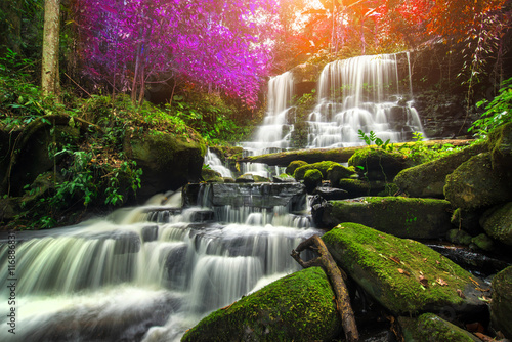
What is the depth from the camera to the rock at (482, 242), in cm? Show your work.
Edge pixels: (475, 236), (492, 249)
Physical span parallel to the image plane ≈ 28.9 cm
Apparent span = √((492 − 475)² + (249 − 236)²) = 21 px
Focal length ≈ 220 px
Distance from the camera = focal length × physical span ÷ apparent span = 220 × 28.9 ÷ 21 = 302.8 cm
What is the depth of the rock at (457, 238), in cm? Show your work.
Edge pixels: (446, 234), (471, 239)
Physical span parallel to the image plane ≈ 37.3 cm
Apparent span = √((471 − 446)² + (239 − 234)²) = 25 px
Distance from the camera = focal length × physical span ÷ apparent span = 220 × 37.3 ÷ 25 = 328.2 cm
